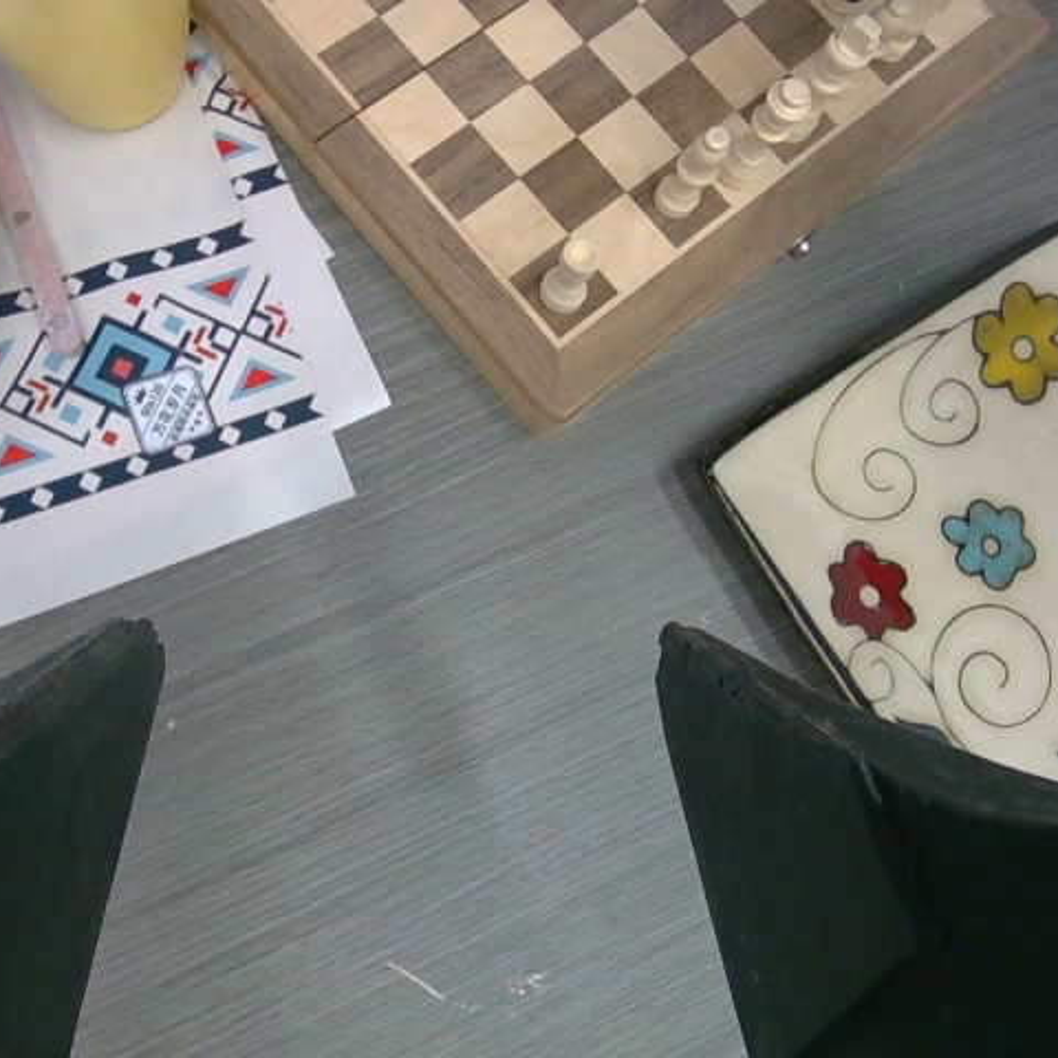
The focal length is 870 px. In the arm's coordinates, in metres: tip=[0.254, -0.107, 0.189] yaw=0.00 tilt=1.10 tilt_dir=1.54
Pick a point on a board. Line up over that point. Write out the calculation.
Board: at (479, 133)
Where the gripper would land: (380, 685)
Error right in the picture ~ 0.037 m
Error up in the picture ~ 0.209 m
Picture right, in the arm's axes = (cos(yaw), sin(yaw)) = (cos(0.00), sin(0.00)) = (1.000, 0.000)
Picture up, in the arm's axes = (-sin(yaw), cos(yaw)) = (0.000, 1.000)
Move = error right * picture right + error up * picture up = 0.037 * (1.000, 0.000) + 0.209 * (0.000, 1.000) = (0.037, 0.209) m
New position = tip + move = (0.254, -0.107) + (0.037, 0.209) = (0.291, 0.102) m
Distance to move = sqrt(0.037**2 + 0.209**2) = 0.212 m
Lined up already (within 0.02 m)? 0.212 >= 0.02, so no
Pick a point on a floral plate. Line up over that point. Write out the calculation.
Floral plate: at (931, 497)
Where the gripper would land: (380, 685)
Error right in the picture ~ 0.217 m
Error up in the picture ~ 0.071 m
Picture right, in the arm's axes = (cos(yaw), sin(yaw)) = (cos(0.00), sin(0.00)) = (1.000, 0.000)
Picture up, in the arm's axes = (-sin(yaw), cos(yaw)) = (0.000, 1.000)
Move = error right * picture right + error up * picture up = 0.217 * (1.000, 0.000) + 0.071 * (0.000, 1.000) = (0.217, 0.071) m
New position = tip + move = (0.254, -0.107) + (0.217, 0.071) = (0.471, -0.036) m
Distance to move = sqrt(0.217**2 + 0.071**2) = 0.228 m
Lined up already (within 0.02 m)? 0.228 >= 0.02, so no
